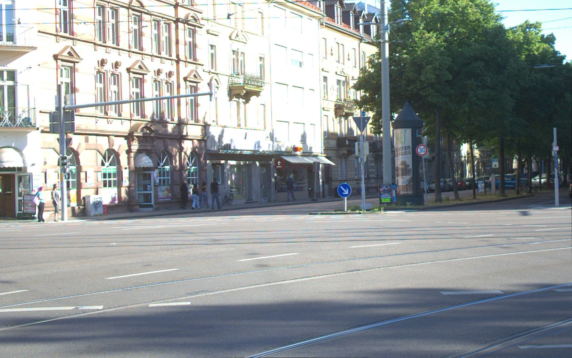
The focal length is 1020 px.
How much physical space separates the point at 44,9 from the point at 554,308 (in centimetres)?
4151

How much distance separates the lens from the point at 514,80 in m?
56.3

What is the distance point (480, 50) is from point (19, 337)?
4816 cm

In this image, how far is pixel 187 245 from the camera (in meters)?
21.6

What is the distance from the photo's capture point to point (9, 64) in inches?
1877

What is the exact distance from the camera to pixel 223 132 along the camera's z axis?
66626 mm

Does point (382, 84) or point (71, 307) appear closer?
point (71, 307)

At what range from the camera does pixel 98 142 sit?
52738mm

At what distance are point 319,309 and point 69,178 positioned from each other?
41585 millimetres

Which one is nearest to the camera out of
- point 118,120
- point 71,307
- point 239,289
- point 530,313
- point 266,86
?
point 530,313

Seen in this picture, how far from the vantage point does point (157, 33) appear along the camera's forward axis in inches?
2342

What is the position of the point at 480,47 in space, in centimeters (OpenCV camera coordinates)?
(1067, -686, 5526)

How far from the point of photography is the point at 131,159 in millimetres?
56414

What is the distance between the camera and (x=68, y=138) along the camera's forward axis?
47.7m

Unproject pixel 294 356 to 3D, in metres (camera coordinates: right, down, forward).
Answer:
(0.08, 1.46, 8.29)

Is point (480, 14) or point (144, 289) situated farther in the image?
point (480, 14)

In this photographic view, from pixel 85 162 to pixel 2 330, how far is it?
141 ft

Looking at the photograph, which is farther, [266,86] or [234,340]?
[266,86]

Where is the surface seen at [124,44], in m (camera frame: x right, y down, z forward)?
(-8.71, -7.06, 55.66)

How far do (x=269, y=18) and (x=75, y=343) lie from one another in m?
67.0

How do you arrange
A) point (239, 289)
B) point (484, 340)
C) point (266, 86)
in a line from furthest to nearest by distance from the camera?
point (266, 86), point (239, 289), point (484, 340)

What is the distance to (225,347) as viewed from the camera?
8.72m

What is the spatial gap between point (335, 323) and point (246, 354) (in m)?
1.78
